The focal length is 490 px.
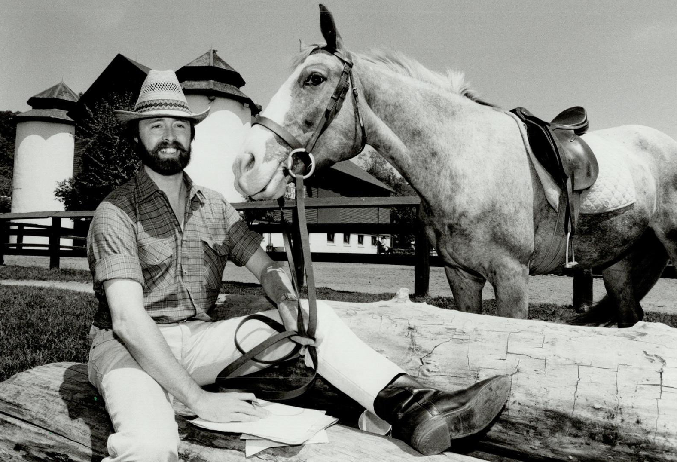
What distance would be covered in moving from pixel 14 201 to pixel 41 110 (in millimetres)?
4961

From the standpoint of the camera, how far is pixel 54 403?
229 centimetres

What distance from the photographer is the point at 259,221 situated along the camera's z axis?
15.9m

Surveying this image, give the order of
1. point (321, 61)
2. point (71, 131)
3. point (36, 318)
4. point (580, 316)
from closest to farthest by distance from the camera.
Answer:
point (321, 61) < point (580, 316) < point (36, 318) < point (71, 131)

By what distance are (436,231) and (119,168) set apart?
13950mm

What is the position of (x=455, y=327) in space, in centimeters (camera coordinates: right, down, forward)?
(56, 46, 235)

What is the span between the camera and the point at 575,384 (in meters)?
1.93

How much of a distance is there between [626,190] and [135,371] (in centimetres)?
304

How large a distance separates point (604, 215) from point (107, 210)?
292 centimetres

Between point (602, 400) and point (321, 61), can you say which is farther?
point (321, 61)

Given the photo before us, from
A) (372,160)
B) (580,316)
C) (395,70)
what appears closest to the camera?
(395,70)

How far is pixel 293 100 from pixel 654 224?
9.24ft

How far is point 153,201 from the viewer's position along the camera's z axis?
8.08 feet

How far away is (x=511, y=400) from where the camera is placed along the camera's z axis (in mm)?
2008

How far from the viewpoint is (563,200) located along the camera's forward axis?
2.97 m

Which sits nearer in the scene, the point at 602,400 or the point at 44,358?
the point at 602,400

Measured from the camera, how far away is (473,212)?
285 centimetres

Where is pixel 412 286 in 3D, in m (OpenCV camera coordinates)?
(1.63, 1.23, 10.85)

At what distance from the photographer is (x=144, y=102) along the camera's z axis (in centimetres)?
250

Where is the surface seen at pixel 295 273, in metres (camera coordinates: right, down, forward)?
(-0.21, 0.20, 2.39)

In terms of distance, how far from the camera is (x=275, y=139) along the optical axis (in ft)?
8.45

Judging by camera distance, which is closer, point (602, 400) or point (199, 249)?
point (602, 400)

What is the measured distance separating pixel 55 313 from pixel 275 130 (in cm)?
440
